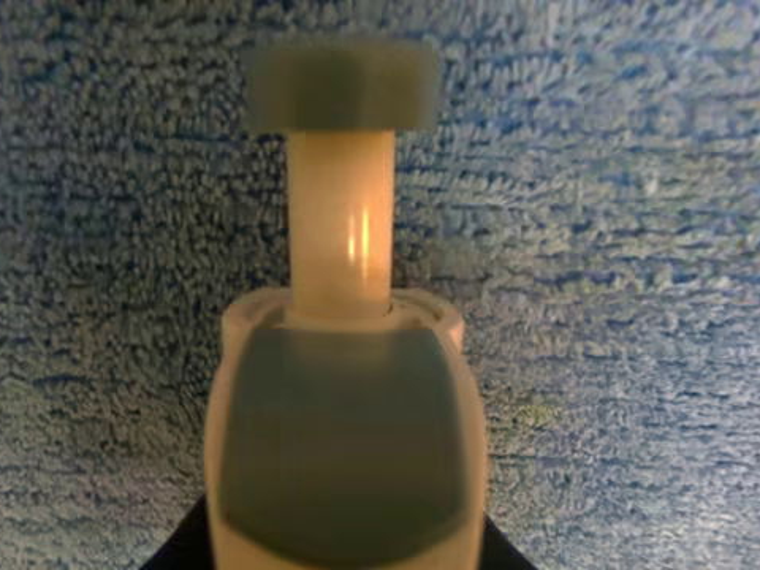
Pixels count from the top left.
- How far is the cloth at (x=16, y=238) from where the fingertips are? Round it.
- 0.07 meters
